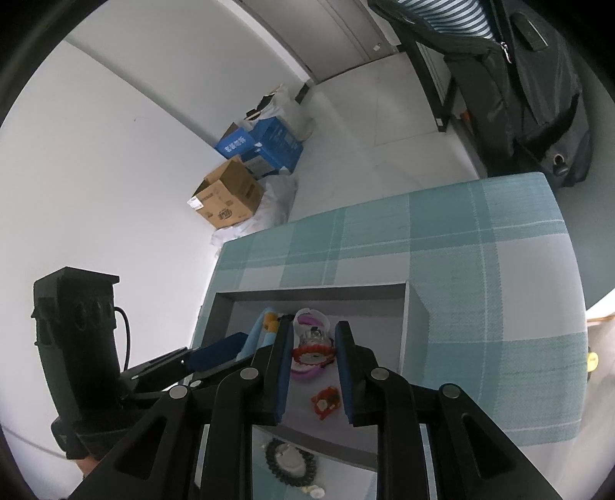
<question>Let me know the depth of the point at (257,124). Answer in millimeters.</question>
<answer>1085</answer>
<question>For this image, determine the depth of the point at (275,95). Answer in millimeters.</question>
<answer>1076</answer>
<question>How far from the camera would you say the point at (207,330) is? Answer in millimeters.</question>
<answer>202</answer>
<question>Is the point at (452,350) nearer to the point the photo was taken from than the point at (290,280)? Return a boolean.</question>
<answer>true</answer>
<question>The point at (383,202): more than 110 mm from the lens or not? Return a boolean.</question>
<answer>true</answer>
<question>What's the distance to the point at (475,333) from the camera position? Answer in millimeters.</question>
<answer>126</answer>
